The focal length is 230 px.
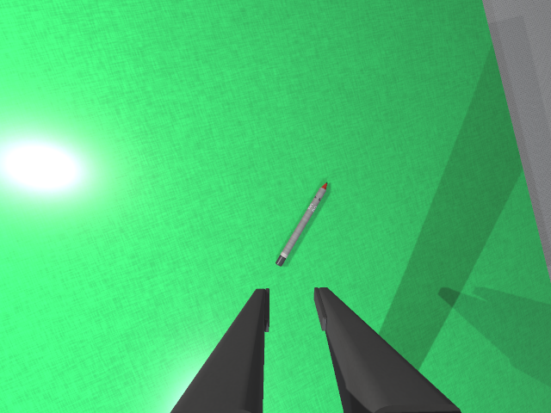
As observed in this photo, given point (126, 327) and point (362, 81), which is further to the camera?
point (362, 81)

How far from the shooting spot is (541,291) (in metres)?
0.392

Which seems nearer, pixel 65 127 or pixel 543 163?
pixel 65 127

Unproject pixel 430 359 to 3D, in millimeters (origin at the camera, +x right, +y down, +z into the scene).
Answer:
(235, 233, 349)

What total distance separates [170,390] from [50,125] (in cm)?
33.2

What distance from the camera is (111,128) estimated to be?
259mm

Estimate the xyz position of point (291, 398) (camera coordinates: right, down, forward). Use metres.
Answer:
(0.021, 0.257, 0.307)

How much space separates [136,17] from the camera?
262 millimetres

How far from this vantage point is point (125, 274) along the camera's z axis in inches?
10.42

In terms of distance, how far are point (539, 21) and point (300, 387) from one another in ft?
6.461

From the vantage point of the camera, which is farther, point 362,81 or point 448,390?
point 448,390

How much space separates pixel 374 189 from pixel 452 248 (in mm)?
162

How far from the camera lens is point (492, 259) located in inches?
14.54

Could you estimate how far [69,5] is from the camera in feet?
0.818

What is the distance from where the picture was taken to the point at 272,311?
0.300 m

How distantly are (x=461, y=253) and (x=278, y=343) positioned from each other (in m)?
0.311

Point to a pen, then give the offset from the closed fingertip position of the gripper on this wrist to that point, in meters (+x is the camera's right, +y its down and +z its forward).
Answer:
(301, 225), offset (0.025, -0.023, 0.170)

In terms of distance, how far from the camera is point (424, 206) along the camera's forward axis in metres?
0.343
